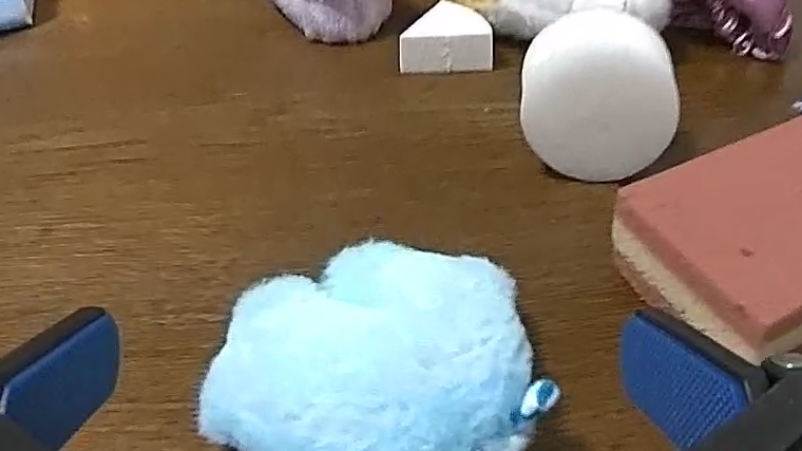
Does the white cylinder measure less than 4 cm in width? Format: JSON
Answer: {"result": false}
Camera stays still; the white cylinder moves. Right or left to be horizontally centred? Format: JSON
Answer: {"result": "left"}
